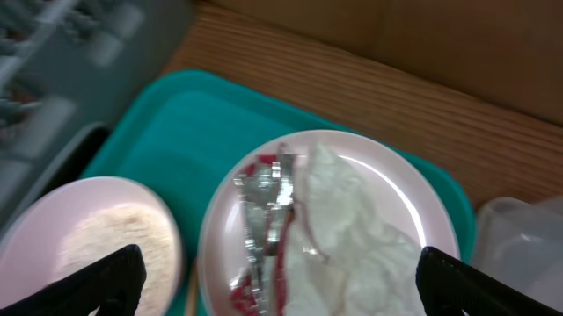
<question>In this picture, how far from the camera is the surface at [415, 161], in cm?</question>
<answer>About 23.4cm from the camera.</answer>
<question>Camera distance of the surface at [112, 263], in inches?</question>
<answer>The camera is 3.1in from the surface at [112, 263].</answer>
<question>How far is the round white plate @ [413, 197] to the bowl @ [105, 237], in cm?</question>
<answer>Best guess: 23.7cm.</answer>
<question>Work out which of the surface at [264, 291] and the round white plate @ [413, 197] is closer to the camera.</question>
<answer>Pretty sure it's the surface at [264, 291].</answer>
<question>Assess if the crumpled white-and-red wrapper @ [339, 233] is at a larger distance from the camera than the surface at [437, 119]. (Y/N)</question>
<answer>N</answer>
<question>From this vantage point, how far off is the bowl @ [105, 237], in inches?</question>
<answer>The camera is 8.3in from the bowl @ [105, 237].</answer>
